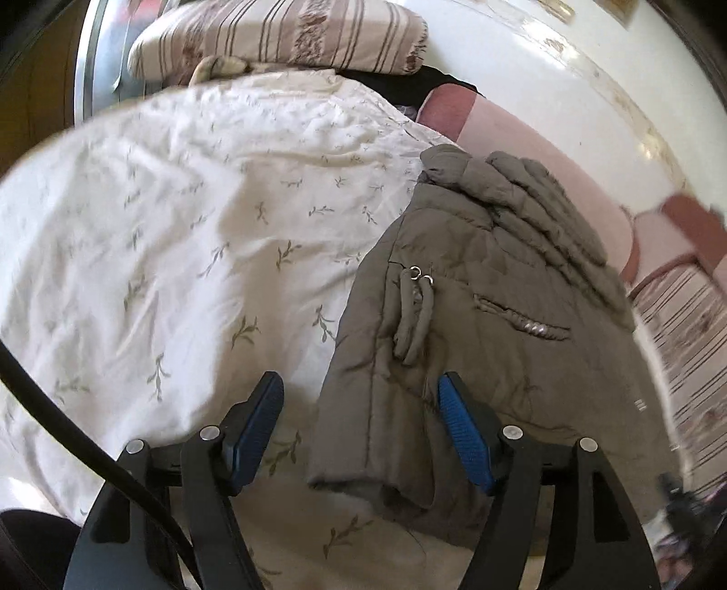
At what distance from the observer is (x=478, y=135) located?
522 mm

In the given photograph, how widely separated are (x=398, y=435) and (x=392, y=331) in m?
0.05

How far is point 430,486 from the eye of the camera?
91 millimetres

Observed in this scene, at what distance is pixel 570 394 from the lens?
0.534ft

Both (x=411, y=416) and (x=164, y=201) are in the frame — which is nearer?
(x=411, y=416)

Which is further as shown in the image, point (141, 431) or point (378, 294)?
point (378, 294)

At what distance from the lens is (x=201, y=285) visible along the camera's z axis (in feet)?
0.40

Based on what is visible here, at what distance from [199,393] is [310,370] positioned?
56mm

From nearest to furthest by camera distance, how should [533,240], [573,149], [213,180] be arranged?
[213,180] < [533,240] < [573,149]

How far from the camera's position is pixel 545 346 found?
0.640 ft

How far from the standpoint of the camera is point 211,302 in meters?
0.12

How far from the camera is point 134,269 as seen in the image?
120 mm

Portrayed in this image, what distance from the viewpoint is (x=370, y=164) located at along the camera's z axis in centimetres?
34.3

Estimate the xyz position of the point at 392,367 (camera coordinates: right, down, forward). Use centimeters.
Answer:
(1.4, 2.8, 12.0)

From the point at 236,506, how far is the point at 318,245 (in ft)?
0.55

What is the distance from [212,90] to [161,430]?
60.4 centimetres

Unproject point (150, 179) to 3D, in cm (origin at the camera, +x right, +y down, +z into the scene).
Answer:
(-18.4, -10.8, 17.3)
